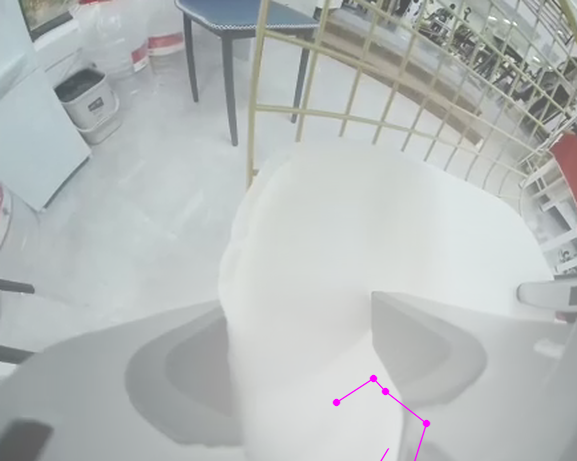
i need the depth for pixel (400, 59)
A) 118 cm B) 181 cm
A) 118 cm
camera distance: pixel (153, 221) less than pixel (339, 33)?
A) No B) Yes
B) Yes
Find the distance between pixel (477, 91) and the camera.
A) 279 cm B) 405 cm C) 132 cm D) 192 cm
C) 132 cm
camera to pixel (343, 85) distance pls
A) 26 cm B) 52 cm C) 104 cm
C) 104 cm
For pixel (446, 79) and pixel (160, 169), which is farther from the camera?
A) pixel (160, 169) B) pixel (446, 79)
B) pixel (446, 79)
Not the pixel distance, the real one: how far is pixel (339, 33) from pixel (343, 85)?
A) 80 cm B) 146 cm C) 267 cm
A) 80 cm
